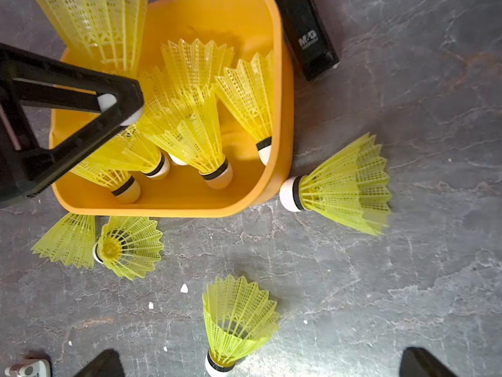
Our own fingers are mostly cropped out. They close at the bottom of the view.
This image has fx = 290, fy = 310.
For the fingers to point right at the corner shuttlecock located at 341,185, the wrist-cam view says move up.
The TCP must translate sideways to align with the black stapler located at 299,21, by 3 cm to the right.
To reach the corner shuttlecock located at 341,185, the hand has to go right.
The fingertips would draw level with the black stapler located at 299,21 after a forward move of 19 cm.
